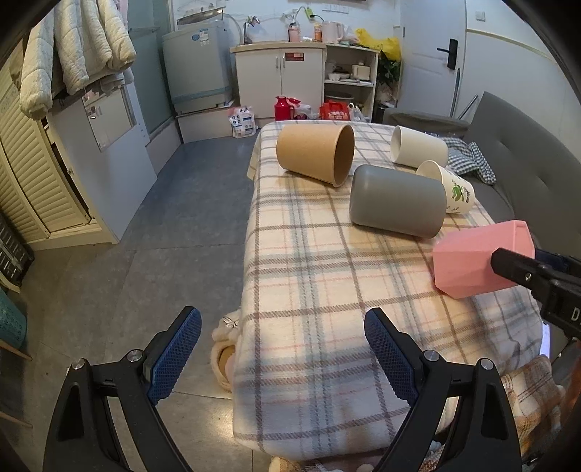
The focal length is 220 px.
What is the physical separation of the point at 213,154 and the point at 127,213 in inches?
30.84

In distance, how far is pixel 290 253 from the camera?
0.226 meters

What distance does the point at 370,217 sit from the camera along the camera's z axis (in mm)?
220

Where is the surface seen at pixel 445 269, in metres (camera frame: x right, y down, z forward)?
(0.156, 0.020, 0.173)

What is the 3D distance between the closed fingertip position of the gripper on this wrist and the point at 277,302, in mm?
62

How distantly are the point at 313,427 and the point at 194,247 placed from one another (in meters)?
0.922

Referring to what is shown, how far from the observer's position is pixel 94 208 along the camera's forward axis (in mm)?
775

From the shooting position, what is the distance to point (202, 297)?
30.71 inches

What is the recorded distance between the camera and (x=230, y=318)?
0.560 meters

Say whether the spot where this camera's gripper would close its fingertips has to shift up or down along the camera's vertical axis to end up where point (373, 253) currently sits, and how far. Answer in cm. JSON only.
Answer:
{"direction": "up", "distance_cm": 3.0}

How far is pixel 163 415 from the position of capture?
0.488 m

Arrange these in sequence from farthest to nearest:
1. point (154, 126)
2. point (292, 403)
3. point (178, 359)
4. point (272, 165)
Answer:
1. point (154, 126)
2. point (272, 165)
3. point (292, 403)
4. point (178, 359)

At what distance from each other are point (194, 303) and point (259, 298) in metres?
0.663

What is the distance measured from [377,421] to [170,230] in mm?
1113

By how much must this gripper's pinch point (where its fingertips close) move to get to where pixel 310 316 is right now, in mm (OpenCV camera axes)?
(24, 22, 52)

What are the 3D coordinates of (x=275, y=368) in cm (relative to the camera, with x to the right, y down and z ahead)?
(-0.6, 9.2, 15.5)

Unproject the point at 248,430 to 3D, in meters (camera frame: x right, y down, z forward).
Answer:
(-0.025, 0.133, 0.123)

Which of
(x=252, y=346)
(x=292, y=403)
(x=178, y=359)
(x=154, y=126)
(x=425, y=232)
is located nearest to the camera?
(x=178, y=359)

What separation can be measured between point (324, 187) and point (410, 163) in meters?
0.183

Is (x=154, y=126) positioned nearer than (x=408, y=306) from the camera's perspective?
No

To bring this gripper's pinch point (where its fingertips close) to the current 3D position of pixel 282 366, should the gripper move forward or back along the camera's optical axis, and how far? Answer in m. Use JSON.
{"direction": "forward", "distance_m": 0.025}

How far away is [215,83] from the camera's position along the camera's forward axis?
1350 millimetres

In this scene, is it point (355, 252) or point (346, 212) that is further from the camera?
point (346, 212)

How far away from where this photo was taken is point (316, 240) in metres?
0.236

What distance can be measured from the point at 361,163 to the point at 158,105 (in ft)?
5.711

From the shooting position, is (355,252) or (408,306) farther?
(355,252)

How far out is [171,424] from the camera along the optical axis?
47.3cm
